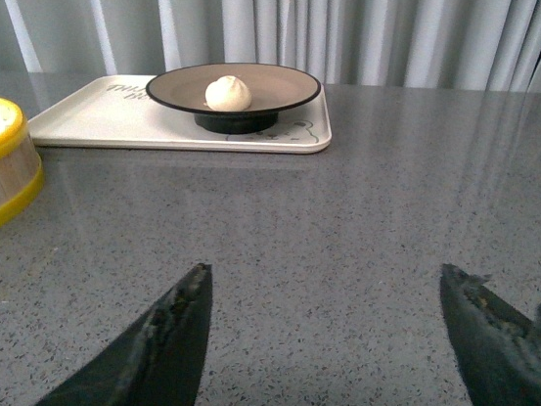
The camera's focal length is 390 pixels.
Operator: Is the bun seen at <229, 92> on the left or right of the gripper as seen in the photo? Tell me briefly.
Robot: Left, that's it.
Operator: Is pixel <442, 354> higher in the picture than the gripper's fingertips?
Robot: No.
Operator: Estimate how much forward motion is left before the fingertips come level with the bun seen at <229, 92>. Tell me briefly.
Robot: 0.399 m along the approach axis.
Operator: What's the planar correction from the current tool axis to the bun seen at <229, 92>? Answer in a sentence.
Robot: Move 0.080 m to the left and 0.069 m down.
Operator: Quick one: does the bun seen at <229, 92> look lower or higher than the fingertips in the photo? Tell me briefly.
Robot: In the photo, the bun seen at <229, 92> appears higher than the fingertips.
